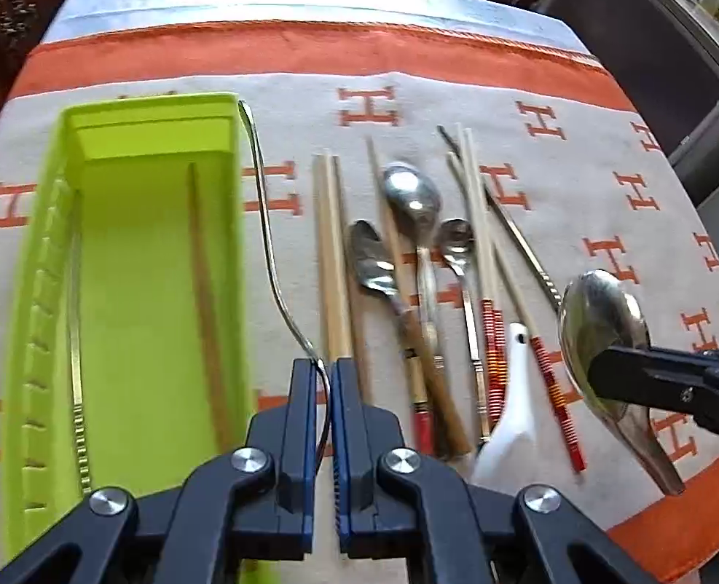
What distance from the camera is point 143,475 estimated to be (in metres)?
0.19

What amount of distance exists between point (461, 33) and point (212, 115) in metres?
0.31

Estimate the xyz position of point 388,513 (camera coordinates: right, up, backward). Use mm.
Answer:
(6, -41, -75)

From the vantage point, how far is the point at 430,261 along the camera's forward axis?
10.87 inches

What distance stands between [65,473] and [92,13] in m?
0.43

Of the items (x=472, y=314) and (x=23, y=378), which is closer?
(x=23, y=378)

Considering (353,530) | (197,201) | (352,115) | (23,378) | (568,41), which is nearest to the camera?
(353,530)

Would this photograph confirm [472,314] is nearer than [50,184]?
No

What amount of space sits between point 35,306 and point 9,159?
15.1 cm

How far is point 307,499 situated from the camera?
7.9 cm

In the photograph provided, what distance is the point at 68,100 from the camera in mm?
275

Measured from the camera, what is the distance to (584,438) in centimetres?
24.8

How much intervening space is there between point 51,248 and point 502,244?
0.28 m

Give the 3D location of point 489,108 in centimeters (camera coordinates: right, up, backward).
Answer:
(11.8, 16.0, -36.3)

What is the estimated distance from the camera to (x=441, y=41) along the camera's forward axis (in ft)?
1.30

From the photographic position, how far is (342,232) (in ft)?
0.89

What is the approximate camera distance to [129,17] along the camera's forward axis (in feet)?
1.10

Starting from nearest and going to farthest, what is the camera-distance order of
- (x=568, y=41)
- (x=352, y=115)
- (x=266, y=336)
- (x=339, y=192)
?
1. (x=266, y=336)
2. (x=339, y=192)
3. (x=352, y=115)
4. (x=568, y=41)

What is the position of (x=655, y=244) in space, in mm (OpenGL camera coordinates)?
(272, 38, -342)

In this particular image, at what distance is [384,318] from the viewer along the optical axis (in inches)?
10.04

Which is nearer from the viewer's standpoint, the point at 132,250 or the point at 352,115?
the point at 132,250

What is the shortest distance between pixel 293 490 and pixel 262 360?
0.509 ft

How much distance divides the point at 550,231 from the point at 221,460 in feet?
0.98
